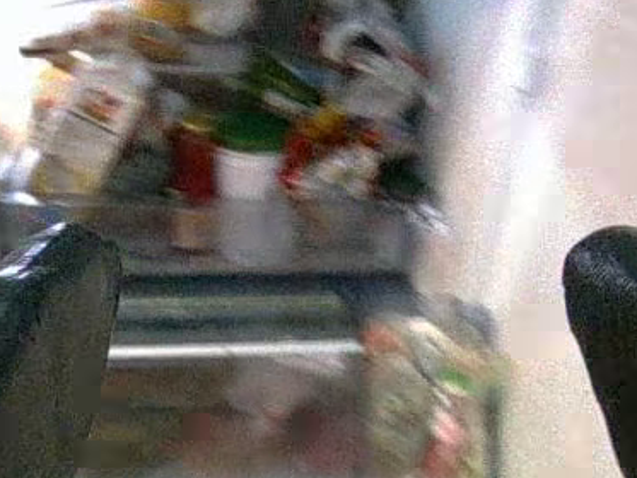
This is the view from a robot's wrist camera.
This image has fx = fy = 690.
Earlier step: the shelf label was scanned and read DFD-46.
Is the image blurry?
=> Yes, the image is blurry.
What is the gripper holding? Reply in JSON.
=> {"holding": null}
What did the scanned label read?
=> DFD-46
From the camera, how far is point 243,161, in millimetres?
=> 738
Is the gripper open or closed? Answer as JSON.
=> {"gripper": "open"}
